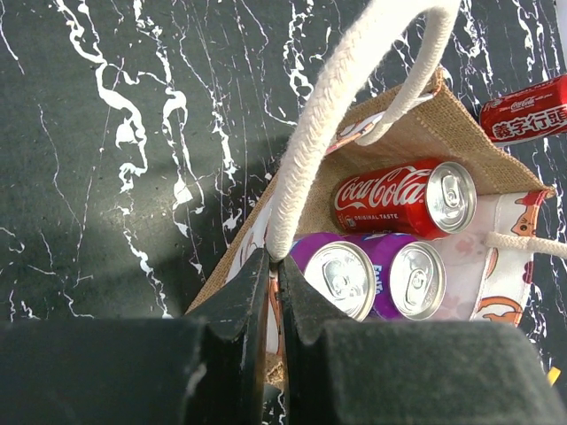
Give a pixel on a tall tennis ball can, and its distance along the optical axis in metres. I can't tell, because I don't see any tall tennis ball can.
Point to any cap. I don't see the cap anywhere in the frame.
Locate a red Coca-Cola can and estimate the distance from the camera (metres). (403, 197), 0.253 meters
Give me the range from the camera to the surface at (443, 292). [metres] 0.244 meters.
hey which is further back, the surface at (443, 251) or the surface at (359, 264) The surface at (443, 251), it's more distant.
